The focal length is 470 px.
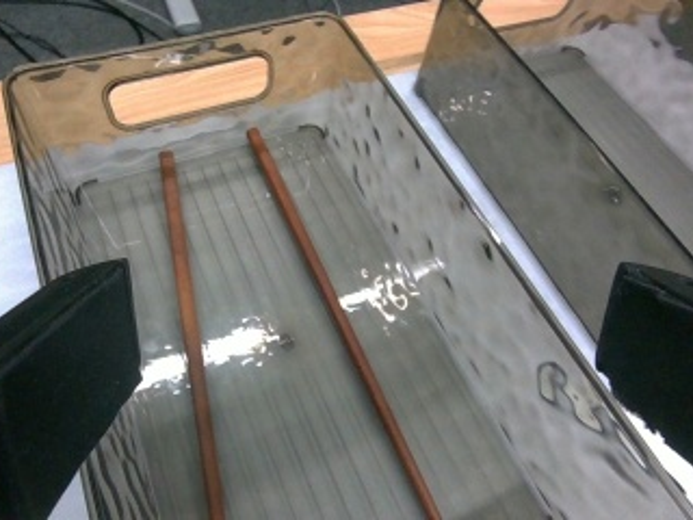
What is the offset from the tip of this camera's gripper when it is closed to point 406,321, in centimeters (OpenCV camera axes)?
(2.6, 2.3, 12.6)

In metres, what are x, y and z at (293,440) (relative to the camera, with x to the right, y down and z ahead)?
(-0.023, 0.079, 0.204)

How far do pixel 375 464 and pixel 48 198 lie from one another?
0.177m

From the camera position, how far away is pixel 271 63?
245 millimetres

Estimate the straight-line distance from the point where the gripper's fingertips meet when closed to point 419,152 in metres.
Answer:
0.112

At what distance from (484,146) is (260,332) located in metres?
0.168

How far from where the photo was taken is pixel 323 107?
0.921ft

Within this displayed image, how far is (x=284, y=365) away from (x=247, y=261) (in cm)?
5.8

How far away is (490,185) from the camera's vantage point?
286 millimetres

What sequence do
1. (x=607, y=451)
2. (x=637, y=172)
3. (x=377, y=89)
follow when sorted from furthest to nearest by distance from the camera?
(x=637, y=172) > (x=377, y=89) > (x=607, y=451)

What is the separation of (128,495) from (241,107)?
0.650 ft

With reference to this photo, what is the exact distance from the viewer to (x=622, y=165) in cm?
31.9

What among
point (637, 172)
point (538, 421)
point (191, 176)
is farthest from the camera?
point (637, 172)

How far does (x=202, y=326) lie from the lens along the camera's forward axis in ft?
0.731

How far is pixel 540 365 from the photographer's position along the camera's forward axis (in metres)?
0.179

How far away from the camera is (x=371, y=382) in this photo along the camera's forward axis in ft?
0.718

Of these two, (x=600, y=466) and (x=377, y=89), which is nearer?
(x=600, y=466)

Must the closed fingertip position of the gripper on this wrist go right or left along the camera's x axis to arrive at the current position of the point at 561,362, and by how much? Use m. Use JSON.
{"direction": "right", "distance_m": 0.072}

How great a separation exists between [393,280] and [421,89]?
0.480ft

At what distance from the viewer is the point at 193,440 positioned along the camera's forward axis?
19.8cm

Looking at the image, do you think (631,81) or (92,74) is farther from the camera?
(631,81)

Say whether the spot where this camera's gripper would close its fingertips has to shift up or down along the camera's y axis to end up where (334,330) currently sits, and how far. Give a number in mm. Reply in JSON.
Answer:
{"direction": "down", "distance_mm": 27}

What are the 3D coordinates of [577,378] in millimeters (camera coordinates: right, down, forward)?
(78, 40, 164)

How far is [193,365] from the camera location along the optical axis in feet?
0.683

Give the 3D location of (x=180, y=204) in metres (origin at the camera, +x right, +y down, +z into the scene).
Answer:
(-0.091, -0.030, 0.254)

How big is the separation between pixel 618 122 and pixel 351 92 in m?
0.210
